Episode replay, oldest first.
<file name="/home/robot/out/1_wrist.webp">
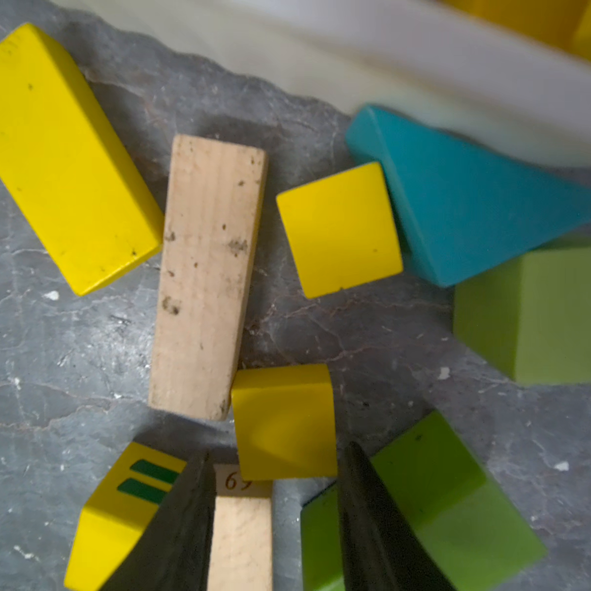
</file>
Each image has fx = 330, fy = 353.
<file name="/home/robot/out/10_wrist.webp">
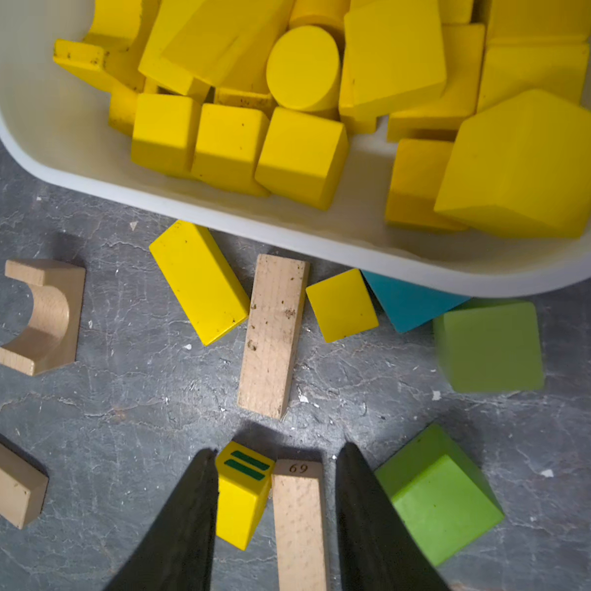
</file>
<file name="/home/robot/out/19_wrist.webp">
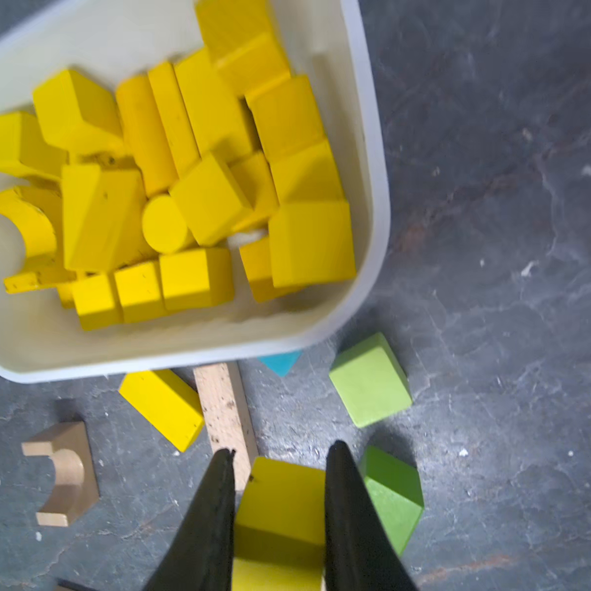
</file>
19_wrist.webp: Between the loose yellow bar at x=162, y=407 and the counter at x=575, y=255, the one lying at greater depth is the loose yellow bar.
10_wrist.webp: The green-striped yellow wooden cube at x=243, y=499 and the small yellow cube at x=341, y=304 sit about 99 mm from each other.
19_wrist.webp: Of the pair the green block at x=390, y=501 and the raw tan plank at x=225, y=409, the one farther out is the raw tan plank.
